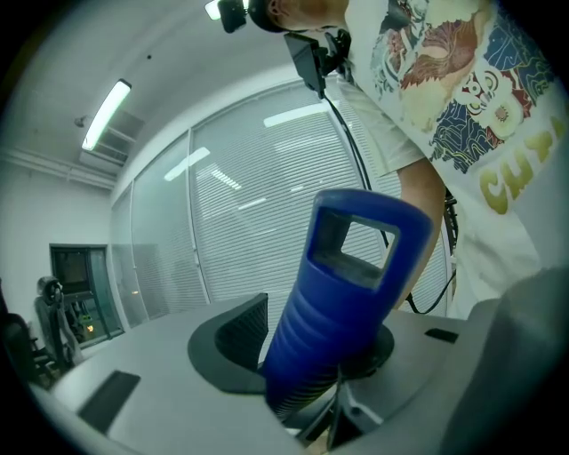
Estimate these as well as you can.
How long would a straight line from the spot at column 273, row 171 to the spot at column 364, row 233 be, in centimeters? 72.7
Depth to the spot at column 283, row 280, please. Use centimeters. 83.6
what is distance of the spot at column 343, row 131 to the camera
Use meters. 0.819
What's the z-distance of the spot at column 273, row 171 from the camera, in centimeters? 89.9
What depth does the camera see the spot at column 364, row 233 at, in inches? 29.6
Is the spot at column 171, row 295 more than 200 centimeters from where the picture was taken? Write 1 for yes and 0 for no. 0
